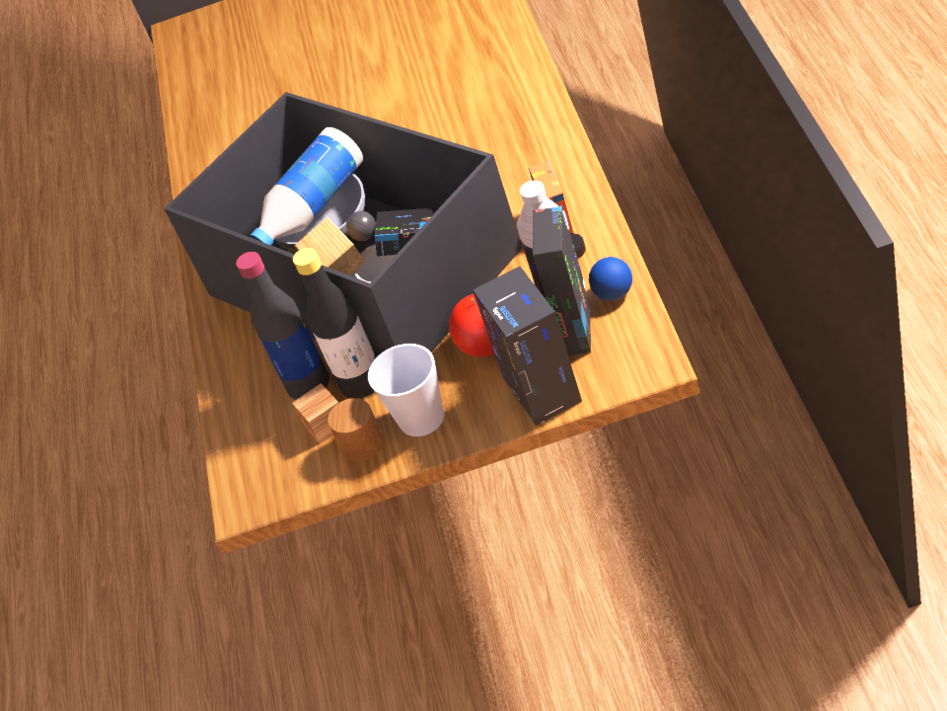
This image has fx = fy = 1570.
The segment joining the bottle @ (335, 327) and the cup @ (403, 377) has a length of 0.1 metres.
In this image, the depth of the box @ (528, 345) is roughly 1.8 metres.
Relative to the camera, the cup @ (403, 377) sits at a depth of 2.0 metres.
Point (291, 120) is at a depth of 2.3 metres.
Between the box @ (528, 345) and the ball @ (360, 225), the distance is 0.3 metres.
